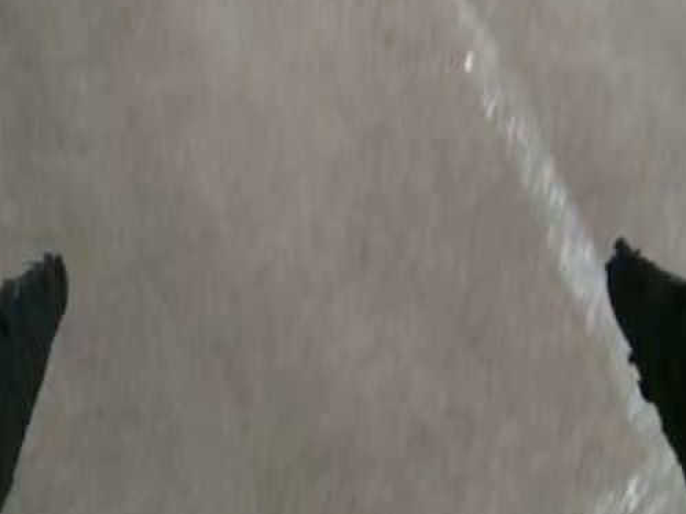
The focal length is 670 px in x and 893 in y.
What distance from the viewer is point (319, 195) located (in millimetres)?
486

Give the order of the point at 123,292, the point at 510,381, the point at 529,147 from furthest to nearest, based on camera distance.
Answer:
the point at 529,147, the point at 510,381, the point at 123,292

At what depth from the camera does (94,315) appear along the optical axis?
0.39m

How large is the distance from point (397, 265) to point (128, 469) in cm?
21.9

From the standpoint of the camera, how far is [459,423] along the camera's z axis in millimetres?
466

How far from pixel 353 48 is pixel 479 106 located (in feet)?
0.38

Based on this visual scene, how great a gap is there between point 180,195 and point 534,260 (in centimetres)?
27.9

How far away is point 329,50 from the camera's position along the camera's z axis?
53.8 cm

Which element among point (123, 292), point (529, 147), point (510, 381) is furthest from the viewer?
point (529, 147)

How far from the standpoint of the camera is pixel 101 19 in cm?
46.7

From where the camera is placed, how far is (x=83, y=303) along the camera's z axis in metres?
0.39

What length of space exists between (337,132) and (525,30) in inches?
9.00

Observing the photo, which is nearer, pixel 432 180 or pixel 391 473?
pixel 391 473

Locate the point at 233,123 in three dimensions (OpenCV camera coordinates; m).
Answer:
(-0.080, -0.073, 0.480)

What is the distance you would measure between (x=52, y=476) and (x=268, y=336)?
146 mm

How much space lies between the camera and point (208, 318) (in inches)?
16.58

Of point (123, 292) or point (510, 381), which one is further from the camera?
point (510, 381)

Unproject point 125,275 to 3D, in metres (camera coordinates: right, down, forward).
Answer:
(-0.136, 0.008, 0.409)

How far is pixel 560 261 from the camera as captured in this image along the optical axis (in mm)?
552

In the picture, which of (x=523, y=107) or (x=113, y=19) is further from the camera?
(x=523, y=107)

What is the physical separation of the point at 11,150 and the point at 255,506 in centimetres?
22.6

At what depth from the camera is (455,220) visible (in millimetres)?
527

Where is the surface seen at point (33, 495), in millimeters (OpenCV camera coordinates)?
(-167, 96, 345)
